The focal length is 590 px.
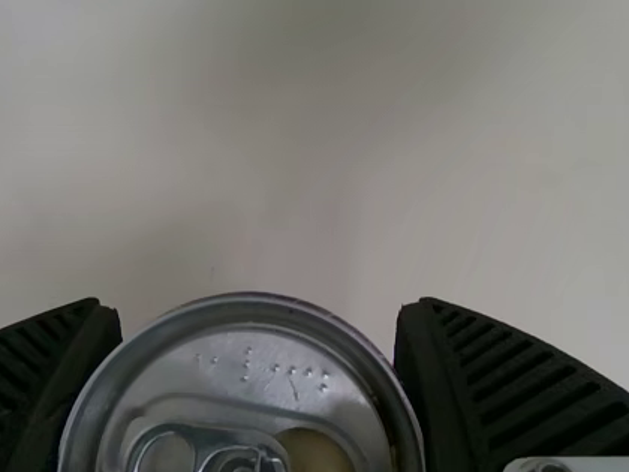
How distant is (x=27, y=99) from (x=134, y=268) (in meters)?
0.088

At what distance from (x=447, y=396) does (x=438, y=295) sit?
15.8 cm

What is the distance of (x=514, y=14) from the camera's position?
27.8 cm

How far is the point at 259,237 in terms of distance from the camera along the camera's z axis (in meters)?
0.247

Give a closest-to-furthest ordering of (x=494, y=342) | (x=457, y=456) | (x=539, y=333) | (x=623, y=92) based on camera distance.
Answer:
(x=457, y=456), (x=494, y=342), (x=539, y=333), (x=623, y=92)

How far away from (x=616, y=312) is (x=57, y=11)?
0.915 ft

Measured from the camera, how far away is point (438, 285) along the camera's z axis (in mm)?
249

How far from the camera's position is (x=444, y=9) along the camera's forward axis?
0.904 feet

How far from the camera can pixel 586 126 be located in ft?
0.885

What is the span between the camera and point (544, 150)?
0.266 m

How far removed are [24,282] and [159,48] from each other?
0.116m

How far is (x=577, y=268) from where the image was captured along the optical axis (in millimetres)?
256

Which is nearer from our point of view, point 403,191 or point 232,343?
point 232,343

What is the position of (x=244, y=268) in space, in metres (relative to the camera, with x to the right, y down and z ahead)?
(-0.029, 0.014, 0.244)

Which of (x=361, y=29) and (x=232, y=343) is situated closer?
(x=232, y=343)

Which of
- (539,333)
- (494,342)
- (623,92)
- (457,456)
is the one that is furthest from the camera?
(623,92)

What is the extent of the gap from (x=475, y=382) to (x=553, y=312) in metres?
0.173

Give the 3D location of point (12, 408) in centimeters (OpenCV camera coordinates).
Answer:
(-4.7, 2.7, 8.8)

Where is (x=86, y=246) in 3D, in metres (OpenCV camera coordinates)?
(-0.095, 0.005, 0.240)

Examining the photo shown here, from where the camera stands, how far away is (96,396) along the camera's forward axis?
91 mm

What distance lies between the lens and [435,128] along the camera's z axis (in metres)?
0.263

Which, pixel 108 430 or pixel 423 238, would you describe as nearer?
pixel 108 430

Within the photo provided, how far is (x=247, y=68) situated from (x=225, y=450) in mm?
207
